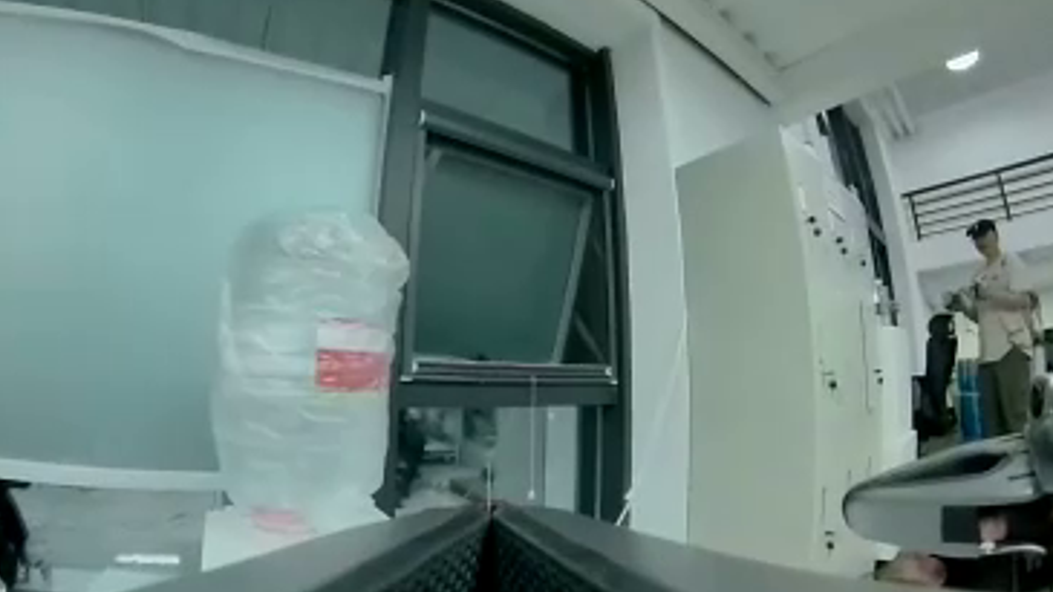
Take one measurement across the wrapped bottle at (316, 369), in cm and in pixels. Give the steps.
Actual size ≈ 24.4 cm
Opposite edges: (217, 357), (389, 378)
Size in pixels = √((389 - 217)² + (378 - 357)²) = 173 px
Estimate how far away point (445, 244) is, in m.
1.40
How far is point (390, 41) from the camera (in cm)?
141.5
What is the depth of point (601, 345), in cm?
162.6
